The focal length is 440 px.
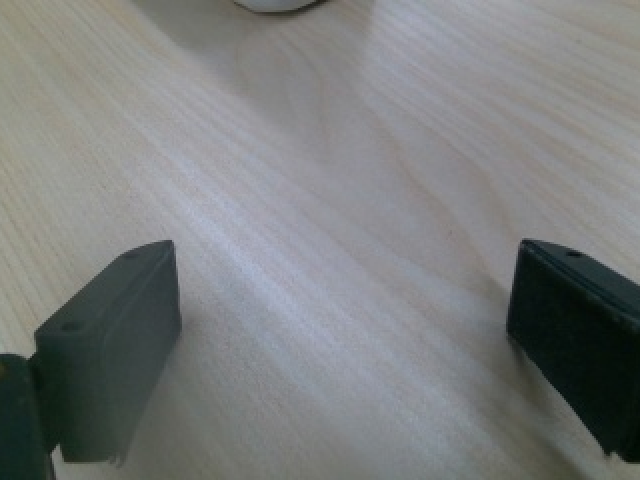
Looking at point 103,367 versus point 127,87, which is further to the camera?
point 127,87

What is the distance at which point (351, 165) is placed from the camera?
127 millimetres

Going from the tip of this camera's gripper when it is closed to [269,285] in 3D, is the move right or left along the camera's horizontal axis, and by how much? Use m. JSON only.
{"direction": "left", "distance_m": 0.018}

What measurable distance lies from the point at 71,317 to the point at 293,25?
0.14 metres

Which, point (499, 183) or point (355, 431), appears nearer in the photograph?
point (355, 431)

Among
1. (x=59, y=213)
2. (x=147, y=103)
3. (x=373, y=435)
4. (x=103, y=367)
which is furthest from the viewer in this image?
(x=147, y=103)

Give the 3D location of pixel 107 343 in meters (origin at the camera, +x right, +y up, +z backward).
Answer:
(-0.030, -0.015, -0.060)

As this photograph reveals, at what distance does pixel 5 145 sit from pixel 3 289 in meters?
0.05

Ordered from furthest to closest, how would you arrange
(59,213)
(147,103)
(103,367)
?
(147,103)
(59,213)
(103,367)

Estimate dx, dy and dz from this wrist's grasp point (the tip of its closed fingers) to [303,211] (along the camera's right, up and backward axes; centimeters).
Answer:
(-1.0, 1.4, -0.7)

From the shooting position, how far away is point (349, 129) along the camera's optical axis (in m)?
0.13

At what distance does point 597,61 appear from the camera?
5.95 inches

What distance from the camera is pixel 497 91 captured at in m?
0.14

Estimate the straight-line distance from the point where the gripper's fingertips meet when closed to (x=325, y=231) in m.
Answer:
0.01

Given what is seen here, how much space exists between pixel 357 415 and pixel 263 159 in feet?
0.24

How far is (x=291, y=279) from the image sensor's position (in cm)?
11.0

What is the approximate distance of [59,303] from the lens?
10.5 centimetres

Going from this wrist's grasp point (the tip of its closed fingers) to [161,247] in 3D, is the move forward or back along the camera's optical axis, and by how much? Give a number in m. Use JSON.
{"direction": "back", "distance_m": 0.027}

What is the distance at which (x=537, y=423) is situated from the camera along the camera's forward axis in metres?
0.10

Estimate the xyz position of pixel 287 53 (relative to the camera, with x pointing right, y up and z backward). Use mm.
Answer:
(-12, 65, -150)

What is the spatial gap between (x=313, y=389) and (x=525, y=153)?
93 mm

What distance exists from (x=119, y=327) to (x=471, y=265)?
8.5 cm

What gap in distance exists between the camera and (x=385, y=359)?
0.10m

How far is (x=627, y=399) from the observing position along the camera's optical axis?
0.212 ft

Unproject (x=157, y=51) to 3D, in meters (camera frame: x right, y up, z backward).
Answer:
(-0.058, 0.067, -0.151)

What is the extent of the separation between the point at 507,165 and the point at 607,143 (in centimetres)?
3.3

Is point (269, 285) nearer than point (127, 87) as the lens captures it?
Yes
